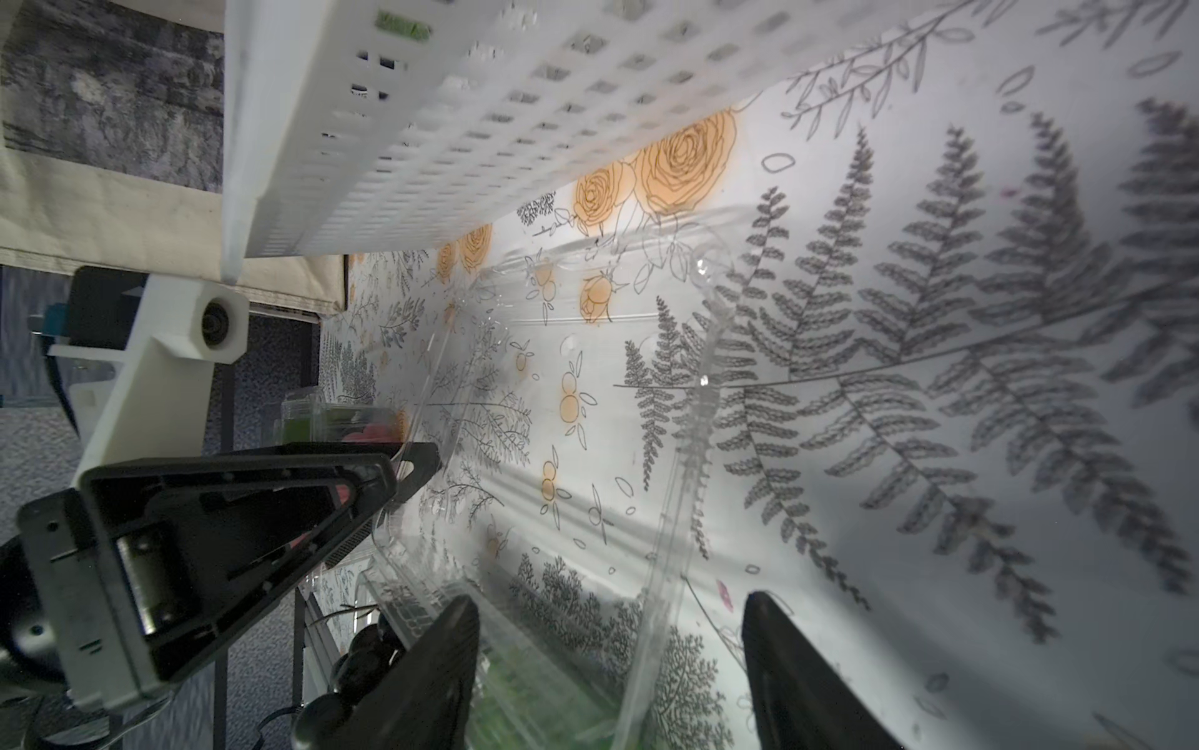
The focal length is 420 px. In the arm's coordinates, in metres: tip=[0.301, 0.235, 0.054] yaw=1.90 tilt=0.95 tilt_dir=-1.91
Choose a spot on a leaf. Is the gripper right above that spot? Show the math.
Leaf: at (1013, 84)
Where the gripper would land: (714, 569)
Error right in the picture ~ 0.067 m
Error up in the picture ~ 0.102 m
Picture right, in the arm's axes = (cos(yaw), sin(yaw)) = (cos(1.90), sin(1.90)) = (-0.323, 0.946)
Picture up, in the arm's axes = (-sin(yaw), cos(yaw)) = (-0.946, -0.323)
Move = error right * picture right + error up * picture up = 0.067 * (-0.323, 0.946) + 0.102 * (-0.946, -0.323) = (-0.118, 0.030) m
Goal = tip + move = (0.301, 0.235) + (-0.118, 0.030) = (0.183, 0.265) m
Length of the move = sqrt((-0.118)**2 + 0.030**2) = 0.122 m
Lined up (within 0.02 m)? 0.122 >= 0.02, so no
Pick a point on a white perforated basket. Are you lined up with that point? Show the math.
White perforated basket: at (409, 115)
Where the gripper would land: (714, 569)
Error right in the picture ~ -0.032 m
Error up in the picture ~ 0.109 m
Picture right, in the arm's axes = (cos(yaw), sin(yaw)) = (cos(1.90), sin(1.90)) = (-0.323, 0.946)
Picture up, in the arm's axes = (-sin(yaw), cos(yaw)) = (-0.946, -0.323)
Move = error right * picture right + error up * picture up = -0.032 * (-0.323, 0.946) + 0.109 * (-0.946, -0.323) = (-0.093, -0.065) m
Goal = tip + move = (0.301, 0.235) + (-0.093, -0.065) = (0.208, 0.170) m
Length of the move = sqrt((-0.093)**2 + (-0.065)**2) = 0.113 m
Lined up (within 0.02 m)? 0.113 >= 0.02, so no
